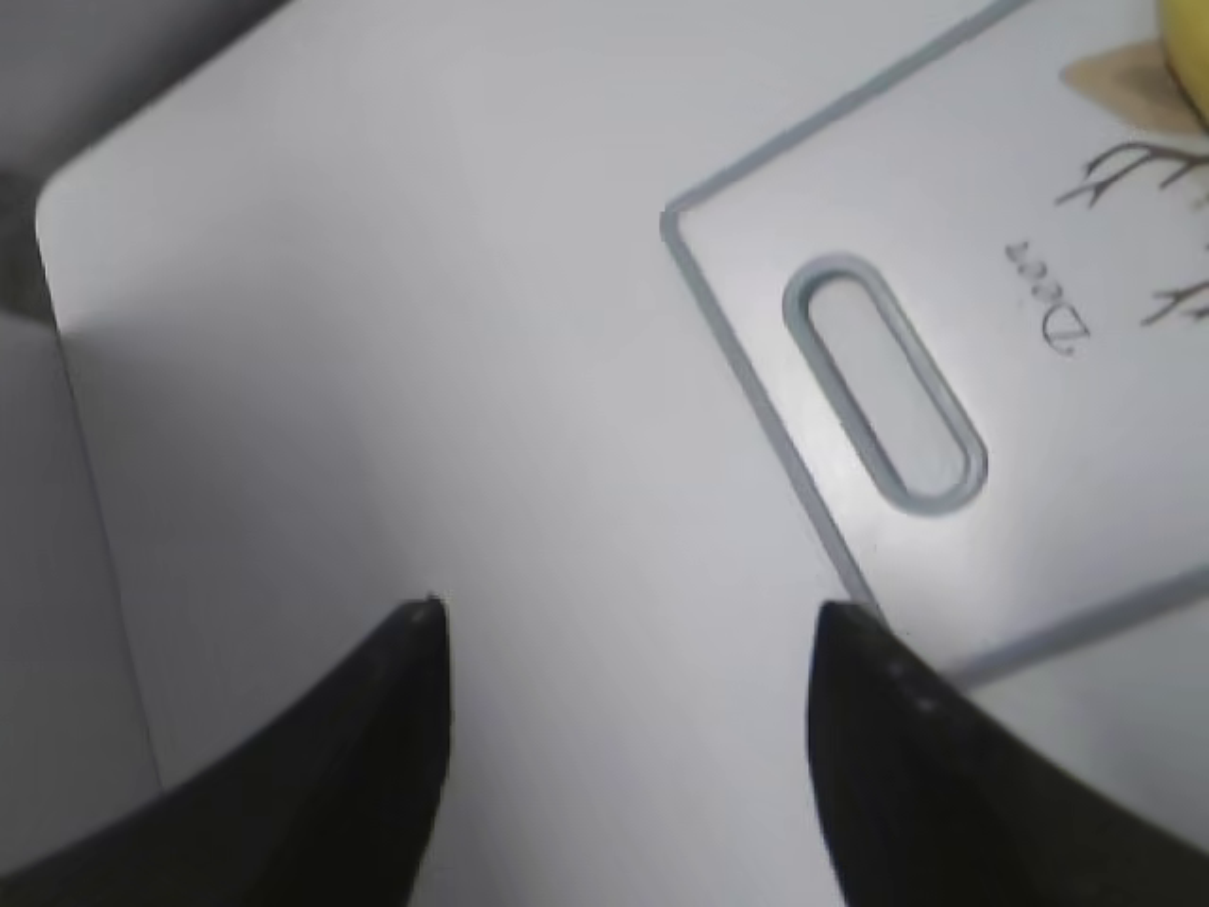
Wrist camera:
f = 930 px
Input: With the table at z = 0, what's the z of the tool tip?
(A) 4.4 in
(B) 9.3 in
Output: B
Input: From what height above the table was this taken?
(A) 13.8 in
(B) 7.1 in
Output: A
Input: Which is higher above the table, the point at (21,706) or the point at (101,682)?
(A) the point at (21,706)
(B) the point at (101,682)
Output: A
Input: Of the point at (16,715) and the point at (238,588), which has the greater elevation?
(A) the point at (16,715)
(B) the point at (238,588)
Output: A
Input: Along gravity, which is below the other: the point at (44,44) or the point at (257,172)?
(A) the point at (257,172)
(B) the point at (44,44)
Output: A
